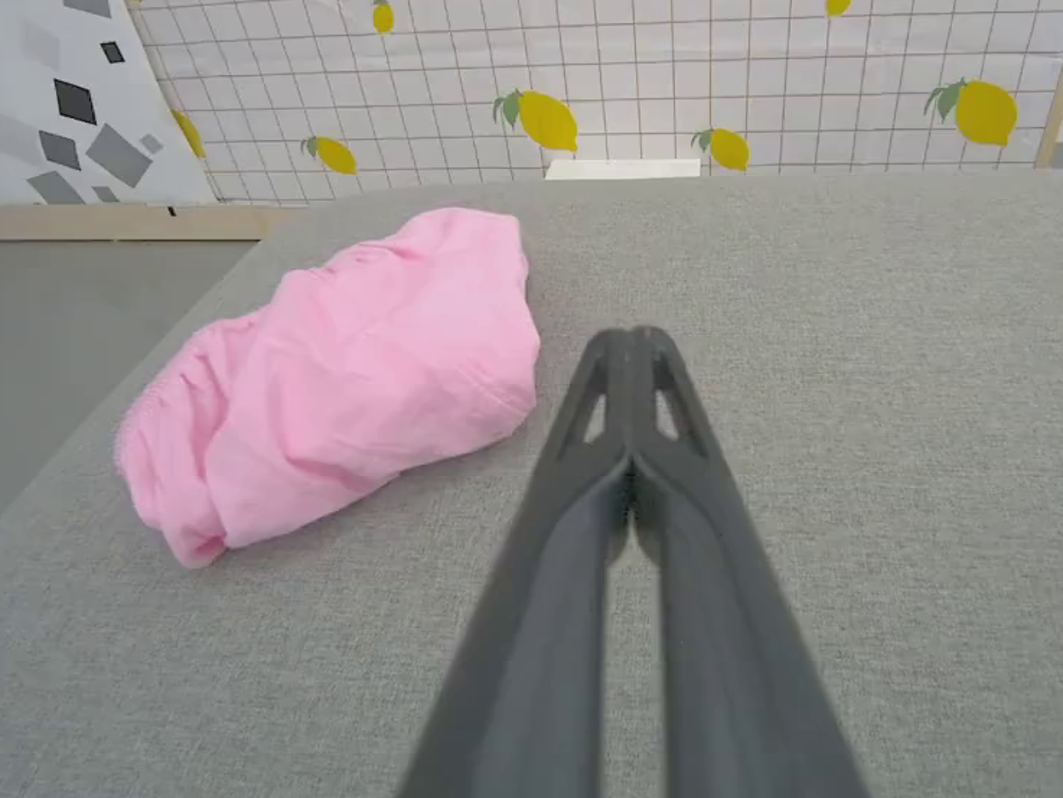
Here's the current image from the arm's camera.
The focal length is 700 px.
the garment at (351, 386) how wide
Roughly 91 millimeters.
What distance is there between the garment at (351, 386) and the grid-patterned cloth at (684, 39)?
About 778 millimeters.
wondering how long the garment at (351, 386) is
Looks like 154 millimeters.
